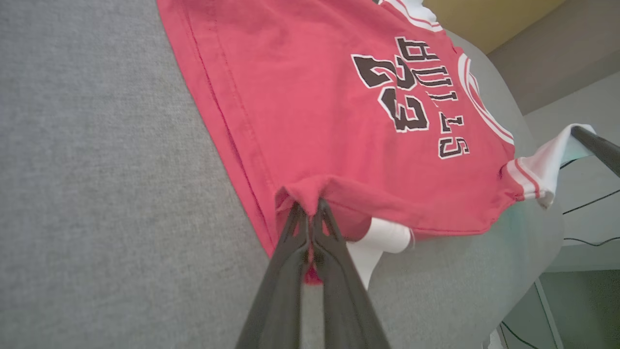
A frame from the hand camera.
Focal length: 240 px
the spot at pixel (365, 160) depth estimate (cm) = 19.0
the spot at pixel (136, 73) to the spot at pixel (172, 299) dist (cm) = 12.8
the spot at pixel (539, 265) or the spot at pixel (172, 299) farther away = spot at pixel (539, 265)
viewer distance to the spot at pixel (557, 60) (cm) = 62.1
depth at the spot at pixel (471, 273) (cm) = 24.2
